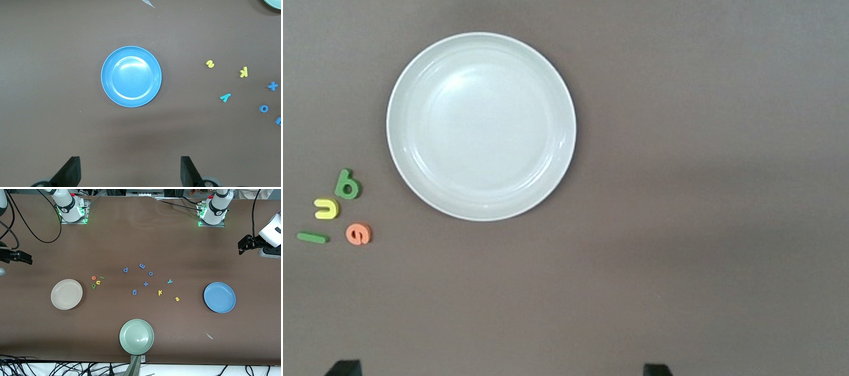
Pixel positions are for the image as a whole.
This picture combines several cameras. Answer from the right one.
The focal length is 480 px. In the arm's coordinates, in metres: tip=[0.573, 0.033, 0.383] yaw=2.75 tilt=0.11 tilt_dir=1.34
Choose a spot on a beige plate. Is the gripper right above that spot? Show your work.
Beige plate: pixel (481, 125)
Going straight down, the gripper lands at: (519, 179)
Error right in the picture: about -0.039 m
Error up in the picture: about 0.060 m
Picture right, in the arm's axes = (cos(yaw), sin(yaw)) = (cos(2.75), sin(2.75)) = (-0.924, 0.382)
Picture up, in the arm's axes = (-sin(yaw), cos(yaw)) = (-0.382, -0.924)
Move = error right * picture right + error up * picture up = -0.039 * (-0.924, 0.382) + 0.060 * (-0.382, -0.924) = (0.013, -0.070) m
New position = tip + move = (0.573, 0.033) + (0.013, -0.070) = (0.586, -0.037) m
Distance to move = sqrt(0.013^2 + (-0.070)^2) = 0.071 m
Lined up (within 0.02 m)? 0.071 >= 0.02, so no
